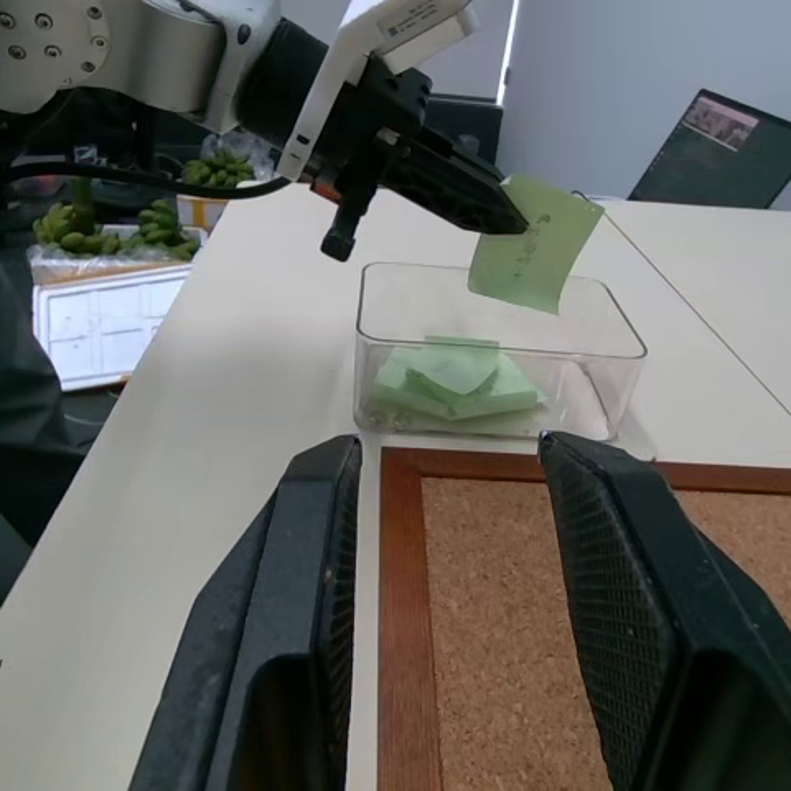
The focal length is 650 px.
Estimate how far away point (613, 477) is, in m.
0.08
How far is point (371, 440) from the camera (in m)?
0.32
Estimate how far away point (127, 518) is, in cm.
27.1
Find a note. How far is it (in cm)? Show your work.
Pixel: (531, 243)
Endpoints: (506, 301), (558, 189)
Apparent size = √((558 - 506)² + (301 - 189)²) = 123 px
True size ≈ 6.2 cm
Depth = focal length · true size / apparent size = 650 · 6.2 / 123 = 32.8 cm
